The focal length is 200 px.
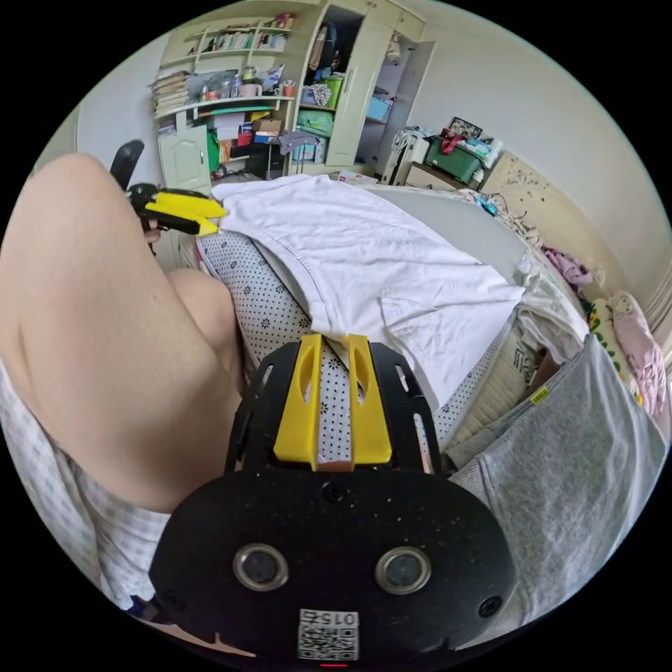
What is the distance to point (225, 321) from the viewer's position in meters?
0.209

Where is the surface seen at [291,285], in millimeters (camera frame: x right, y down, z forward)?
(-51, -63, 211)

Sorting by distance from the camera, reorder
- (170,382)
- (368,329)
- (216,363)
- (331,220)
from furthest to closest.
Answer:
(331,220)
(368,329)
(216,363)
(170,382)

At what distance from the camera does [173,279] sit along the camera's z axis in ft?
0.543

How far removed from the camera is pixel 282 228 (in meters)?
0.233

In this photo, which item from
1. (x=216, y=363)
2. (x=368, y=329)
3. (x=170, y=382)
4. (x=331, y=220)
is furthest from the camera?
(x=331, y=220)

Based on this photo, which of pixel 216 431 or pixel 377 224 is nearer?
pixel 216 431

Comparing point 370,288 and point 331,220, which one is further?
point 331,220

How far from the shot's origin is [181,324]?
124 millimetres

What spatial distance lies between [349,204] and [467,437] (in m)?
0.405

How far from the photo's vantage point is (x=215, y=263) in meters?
0.236

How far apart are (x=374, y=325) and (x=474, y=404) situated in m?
0.156

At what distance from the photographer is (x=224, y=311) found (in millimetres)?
210

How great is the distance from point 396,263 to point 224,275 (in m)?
0.232

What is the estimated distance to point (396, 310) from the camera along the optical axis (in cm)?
20.8

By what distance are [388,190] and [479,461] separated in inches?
25.71

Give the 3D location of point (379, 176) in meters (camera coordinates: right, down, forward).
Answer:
(0.546, -2.117, 1.985)

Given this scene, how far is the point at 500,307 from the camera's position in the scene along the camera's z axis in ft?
0.893

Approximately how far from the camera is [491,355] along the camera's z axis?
232mm

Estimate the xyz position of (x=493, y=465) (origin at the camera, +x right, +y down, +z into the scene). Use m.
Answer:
(0.138, 0.109, 0.120)

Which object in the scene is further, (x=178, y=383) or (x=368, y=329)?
(x=368, y=329)

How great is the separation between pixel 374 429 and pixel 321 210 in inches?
12.78

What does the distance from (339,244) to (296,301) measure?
0.099 m
